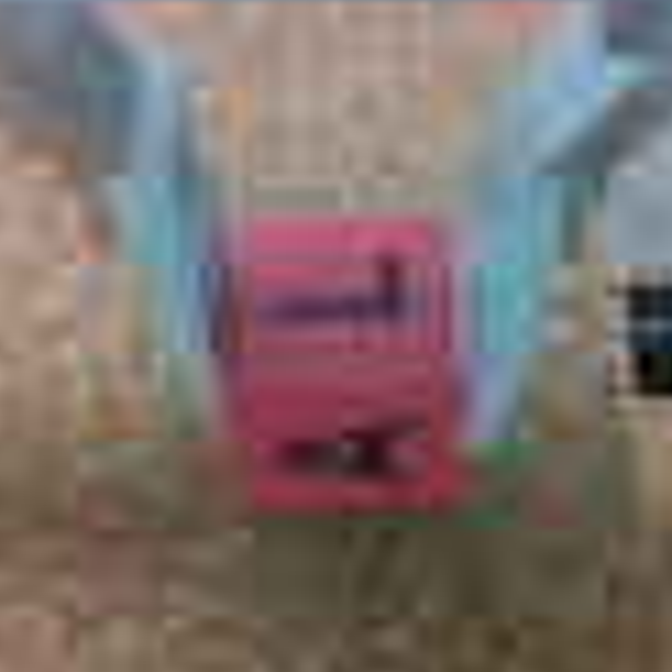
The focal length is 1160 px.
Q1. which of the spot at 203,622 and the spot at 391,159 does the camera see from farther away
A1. The spot at 391,159 lies farther out.

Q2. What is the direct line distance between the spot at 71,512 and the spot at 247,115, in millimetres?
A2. It's about 112 millimetres.

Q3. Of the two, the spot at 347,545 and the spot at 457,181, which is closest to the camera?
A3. The spot at 347,545.

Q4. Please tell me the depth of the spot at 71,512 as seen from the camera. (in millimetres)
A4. Depth: 208 millimetres.

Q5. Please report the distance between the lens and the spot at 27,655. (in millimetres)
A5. 191 millimetres.

